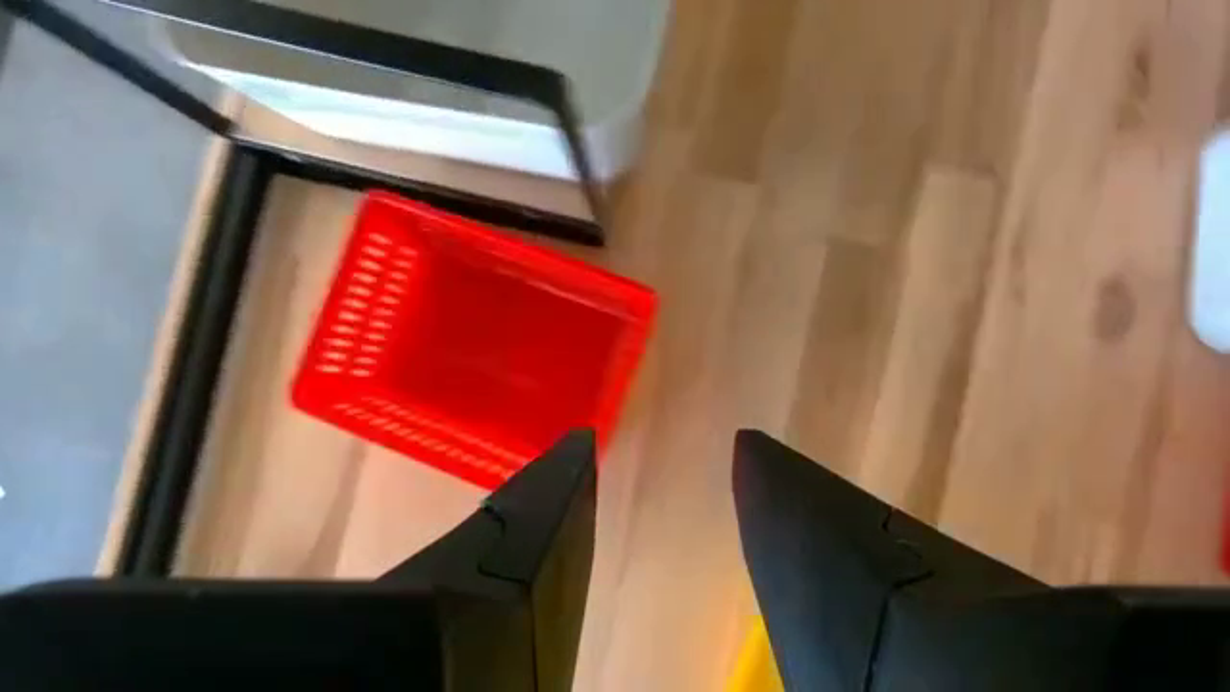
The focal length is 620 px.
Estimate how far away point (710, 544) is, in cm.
33.3
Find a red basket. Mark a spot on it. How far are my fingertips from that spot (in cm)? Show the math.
Where the fingertips would meet: at (677, 460), depth ~ 11.0 cm
Red basket: at (475, 346), depth ~ 34.7 cm
Ahead = object depth - fingertip depth = 34.7 - 11.0 = 23.7 cm
Right of the fingertips ~ -9.0 cm
Down from the fingertips ~ -2.2 cm
Total distance = sqrt(ahead**2 + right**2 + down**2) = sqrt(23.7**2 + (-9.0)**2 + (-2.2)**2) = 25.4 cm
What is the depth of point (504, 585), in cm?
5.7
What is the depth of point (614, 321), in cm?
34.1
